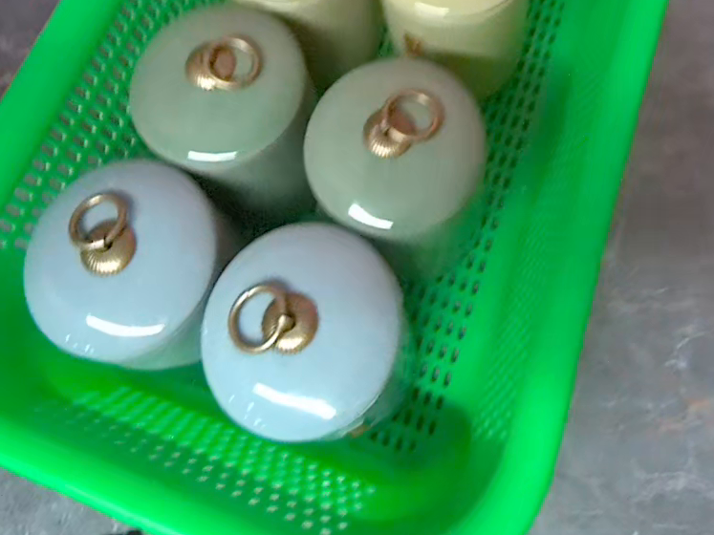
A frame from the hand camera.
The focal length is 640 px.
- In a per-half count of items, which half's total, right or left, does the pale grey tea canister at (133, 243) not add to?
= right
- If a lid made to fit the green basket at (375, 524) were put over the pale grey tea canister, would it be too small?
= no
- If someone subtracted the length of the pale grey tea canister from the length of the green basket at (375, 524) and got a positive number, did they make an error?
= no
